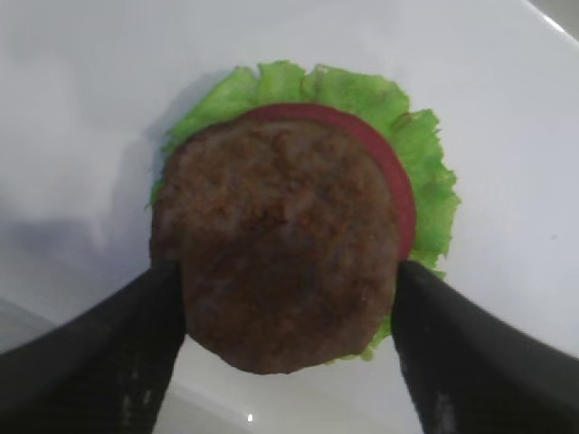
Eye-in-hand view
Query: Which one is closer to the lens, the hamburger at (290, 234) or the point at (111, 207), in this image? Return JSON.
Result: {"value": "hamburger at (290, 234)"}
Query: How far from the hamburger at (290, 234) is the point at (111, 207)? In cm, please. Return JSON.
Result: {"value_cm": 7.8}
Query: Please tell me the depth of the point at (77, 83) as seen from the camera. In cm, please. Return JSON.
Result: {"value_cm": 17.3}
